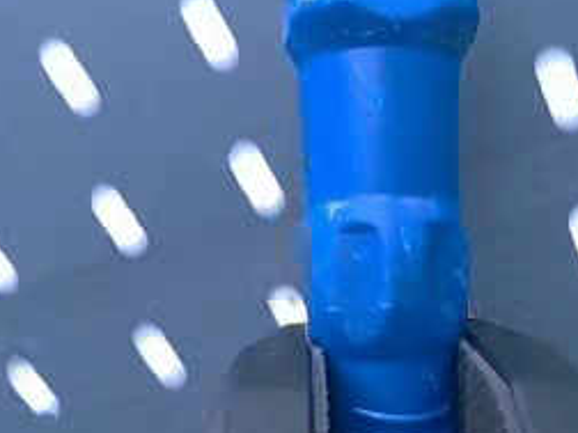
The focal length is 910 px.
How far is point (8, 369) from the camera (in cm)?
14.3
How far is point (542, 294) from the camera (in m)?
0.13
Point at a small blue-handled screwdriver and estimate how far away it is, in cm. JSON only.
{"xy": [379, 104], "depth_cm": 8.6}
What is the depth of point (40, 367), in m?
0.14
